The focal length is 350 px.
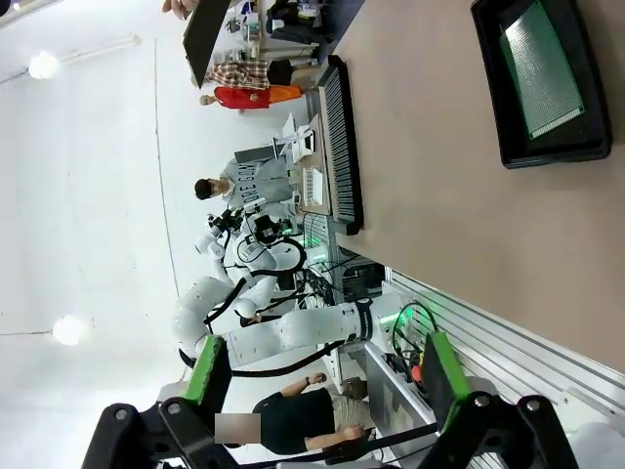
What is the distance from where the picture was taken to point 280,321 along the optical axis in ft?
3.39

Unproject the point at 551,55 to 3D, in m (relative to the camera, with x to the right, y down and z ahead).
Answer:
(0.216, -0.170, 0.235)

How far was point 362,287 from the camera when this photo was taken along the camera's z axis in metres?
2.35

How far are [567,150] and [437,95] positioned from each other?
0.27 m

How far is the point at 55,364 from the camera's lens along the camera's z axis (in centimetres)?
455.6

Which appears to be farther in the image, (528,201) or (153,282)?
(153,282)

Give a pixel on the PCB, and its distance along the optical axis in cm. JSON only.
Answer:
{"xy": [543, 66], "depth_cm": 25.0}

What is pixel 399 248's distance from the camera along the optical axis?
697 mm

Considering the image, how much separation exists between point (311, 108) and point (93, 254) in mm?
4229

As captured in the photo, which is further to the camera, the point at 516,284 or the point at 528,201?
the point at 516,284

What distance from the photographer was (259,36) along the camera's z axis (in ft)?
12.86

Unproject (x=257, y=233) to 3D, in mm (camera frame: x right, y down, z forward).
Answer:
(-184, -28, 1125)

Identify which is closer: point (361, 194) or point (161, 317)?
point (361, 194)

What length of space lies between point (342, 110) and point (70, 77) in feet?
18.79

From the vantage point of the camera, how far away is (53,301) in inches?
183.92

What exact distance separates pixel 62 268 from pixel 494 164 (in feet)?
20.10

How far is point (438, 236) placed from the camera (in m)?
0.53

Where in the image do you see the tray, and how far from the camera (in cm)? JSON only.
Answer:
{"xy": [502, 129], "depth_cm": 31.0}

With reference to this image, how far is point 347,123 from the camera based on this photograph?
86.4 cm
